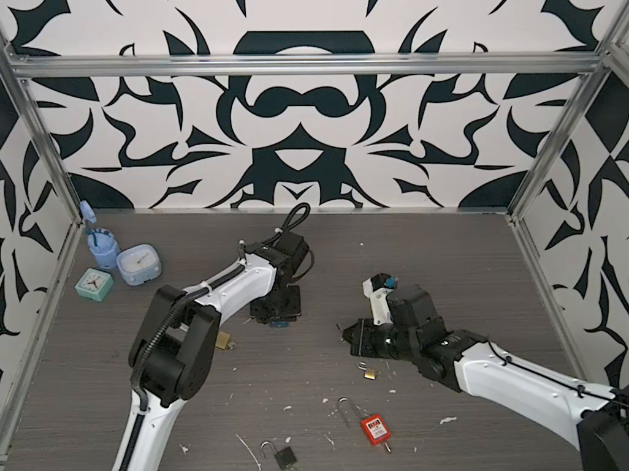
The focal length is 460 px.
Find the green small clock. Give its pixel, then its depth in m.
(92, 283), 1.060 m
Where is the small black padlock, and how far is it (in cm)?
(285, 458), 84.0 cm
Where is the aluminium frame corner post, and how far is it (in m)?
(67, 190), 1.195 m
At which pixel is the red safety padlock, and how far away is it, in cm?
(374, 426), 86.1 cm
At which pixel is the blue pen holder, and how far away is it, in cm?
(104, 247), 106.5 cm
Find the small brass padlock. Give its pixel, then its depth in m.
(369, 373), 0.940 m
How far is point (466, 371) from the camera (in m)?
0.61
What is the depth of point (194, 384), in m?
0.61
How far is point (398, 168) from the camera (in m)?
1.20
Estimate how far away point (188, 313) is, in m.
0.62
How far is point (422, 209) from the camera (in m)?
1.29
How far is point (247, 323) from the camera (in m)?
1.02
